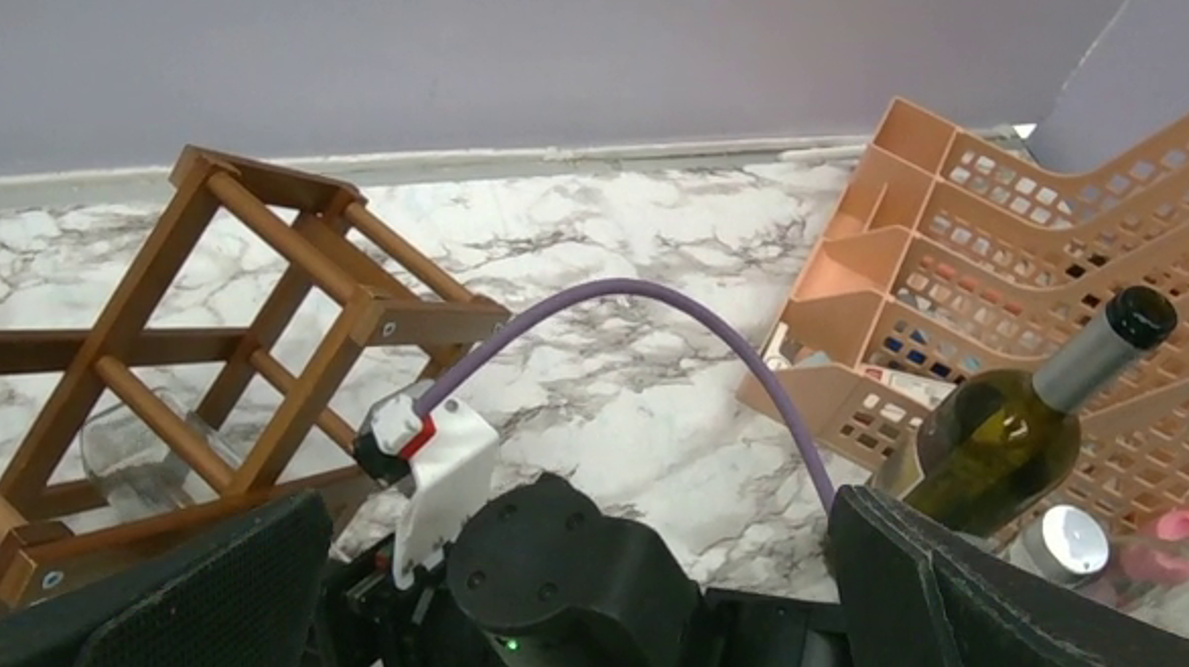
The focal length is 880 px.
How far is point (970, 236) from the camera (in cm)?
76.8
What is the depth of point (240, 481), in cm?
38.6
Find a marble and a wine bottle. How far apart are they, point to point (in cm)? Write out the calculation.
Marble: at (609, 404), depth: about 65.2 cm
Wine bottle: at (987, 459), depth: about 46.4 cm
Gap across the image: about 20.4 cm
Depth gap = 65.2 - 46.4 = 18.8 cm
Distance = sqrt(gap across the image^2 + depth gap^2) = sqrt(20.4^2 + 18.8^2) = 27.7 cm
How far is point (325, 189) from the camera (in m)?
0.484
